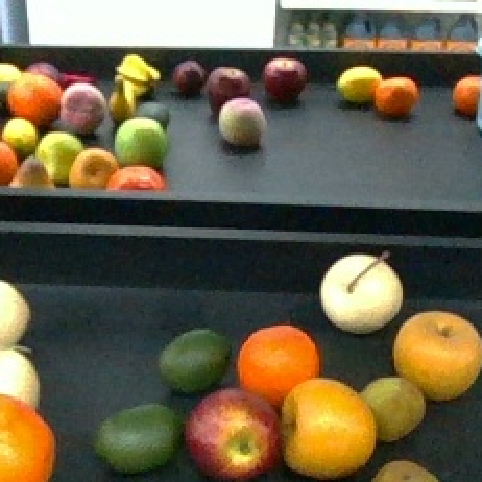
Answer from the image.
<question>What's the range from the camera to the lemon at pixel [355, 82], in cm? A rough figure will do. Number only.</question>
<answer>153</answer>
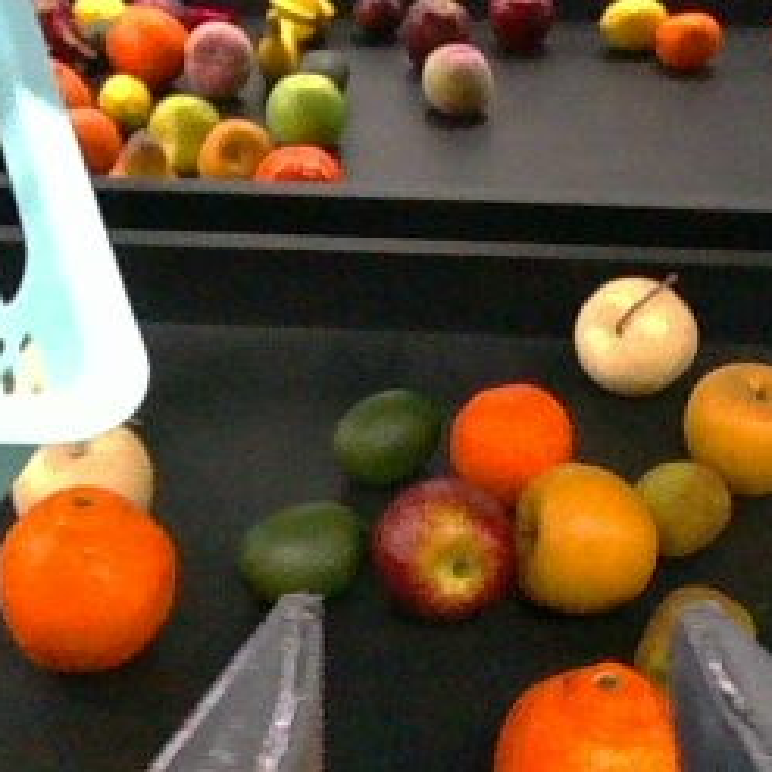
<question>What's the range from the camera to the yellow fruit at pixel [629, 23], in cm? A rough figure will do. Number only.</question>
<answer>152</answer>
